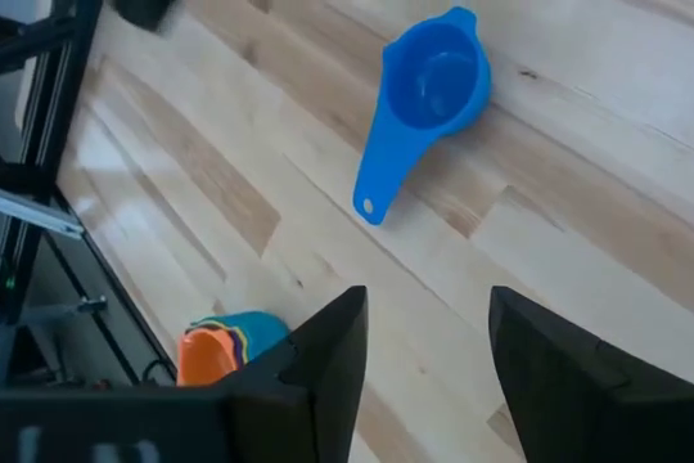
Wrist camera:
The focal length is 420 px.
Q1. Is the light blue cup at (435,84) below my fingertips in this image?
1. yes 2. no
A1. 2

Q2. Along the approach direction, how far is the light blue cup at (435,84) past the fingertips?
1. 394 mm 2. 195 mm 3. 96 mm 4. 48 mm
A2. 2

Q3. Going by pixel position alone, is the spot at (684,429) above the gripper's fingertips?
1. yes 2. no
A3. 2

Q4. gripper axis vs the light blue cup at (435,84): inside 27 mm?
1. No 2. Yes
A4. 1

